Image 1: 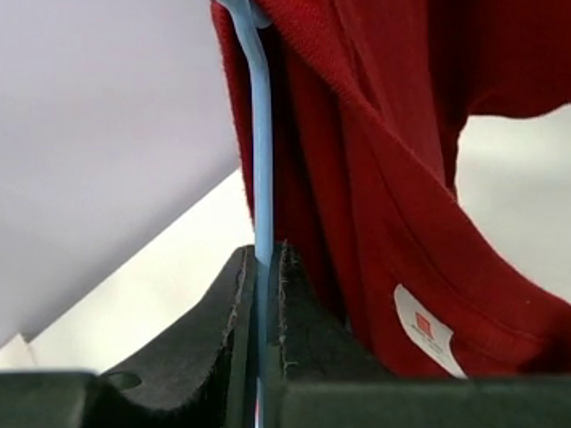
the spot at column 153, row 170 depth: 32.3 inches
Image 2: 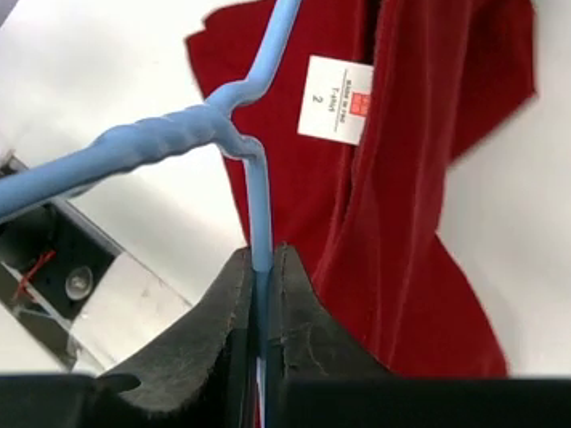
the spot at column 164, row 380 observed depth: 3.0 inches
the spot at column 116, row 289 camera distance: 22.0 inches
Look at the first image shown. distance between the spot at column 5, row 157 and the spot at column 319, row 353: 28.4 inches
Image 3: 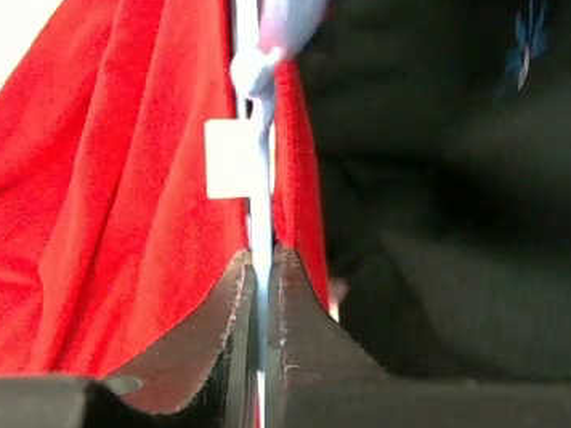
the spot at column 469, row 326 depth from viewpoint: 7.0 inches
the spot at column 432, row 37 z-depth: 13.6 inches
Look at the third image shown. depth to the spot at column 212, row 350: 3.5 inches
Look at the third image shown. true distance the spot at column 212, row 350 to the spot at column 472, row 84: 10.9 inches
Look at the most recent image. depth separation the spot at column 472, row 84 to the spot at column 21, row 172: 5.4 inches
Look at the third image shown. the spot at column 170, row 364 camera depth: 3.2 inches
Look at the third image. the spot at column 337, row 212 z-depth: 15.7 inches
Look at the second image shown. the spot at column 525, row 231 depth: 16.8 inches
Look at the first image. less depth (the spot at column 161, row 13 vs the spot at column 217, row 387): the spot at column 217, row 387
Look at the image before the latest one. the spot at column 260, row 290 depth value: 4.6 inches
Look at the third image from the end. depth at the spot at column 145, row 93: 31.0 inches
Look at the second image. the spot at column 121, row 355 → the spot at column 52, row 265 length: 4.8 inches
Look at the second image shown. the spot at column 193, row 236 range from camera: 21.4 inches
